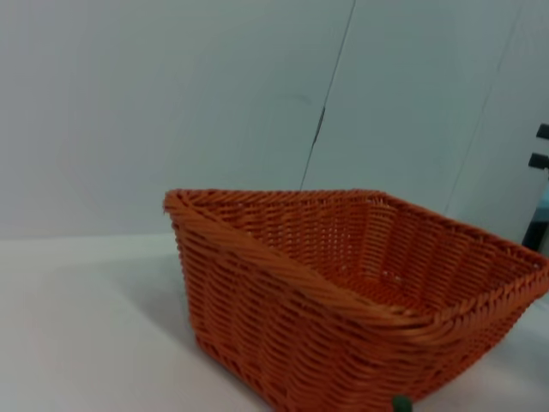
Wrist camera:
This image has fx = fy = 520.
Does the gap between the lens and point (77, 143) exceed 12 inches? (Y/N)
Y

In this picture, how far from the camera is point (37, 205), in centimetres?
43.7 centimetres

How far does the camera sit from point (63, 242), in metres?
0.459 metres

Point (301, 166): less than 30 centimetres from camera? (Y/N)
N

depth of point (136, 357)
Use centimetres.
33.7 centimetres

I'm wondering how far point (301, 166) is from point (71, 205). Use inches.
10.0 inches

